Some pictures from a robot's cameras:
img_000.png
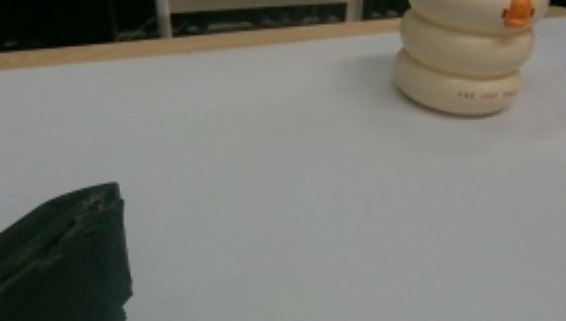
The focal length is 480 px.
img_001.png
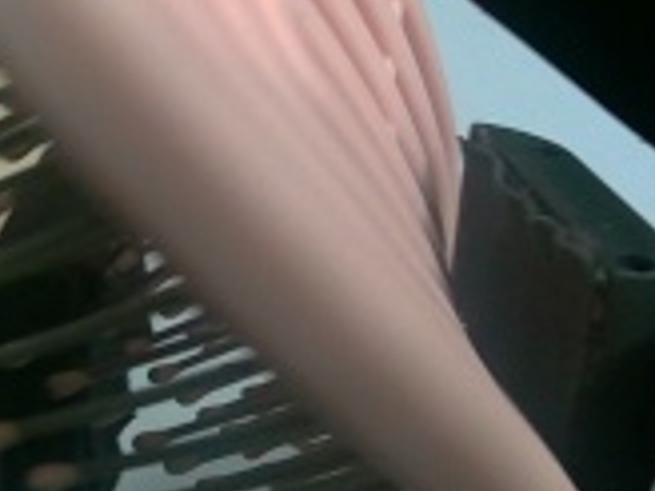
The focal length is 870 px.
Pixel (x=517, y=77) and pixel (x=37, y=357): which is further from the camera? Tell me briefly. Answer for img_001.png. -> Of the two, pixel (x=517, y=77) and pixel (x=37, y=357), the farther is pixel (x=517, y=77).
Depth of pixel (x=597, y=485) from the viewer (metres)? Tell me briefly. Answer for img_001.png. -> Relative to the camera, pixel (x=597, y=485) sits at a depth of 0.094 meters.
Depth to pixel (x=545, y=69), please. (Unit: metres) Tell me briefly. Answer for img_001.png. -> Pixel (x=545, y=69) appears at a camera distance of 0.535 meters.
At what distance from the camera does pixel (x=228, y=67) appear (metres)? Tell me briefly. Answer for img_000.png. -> Pixel (x=228, y=67) has a depth from the camera of 0.432 meters.
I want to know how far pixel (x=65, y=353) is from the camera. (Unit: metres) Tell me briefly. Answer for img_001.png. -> Pixel (x=65, y=353) sits 0.074 meters from the camera.
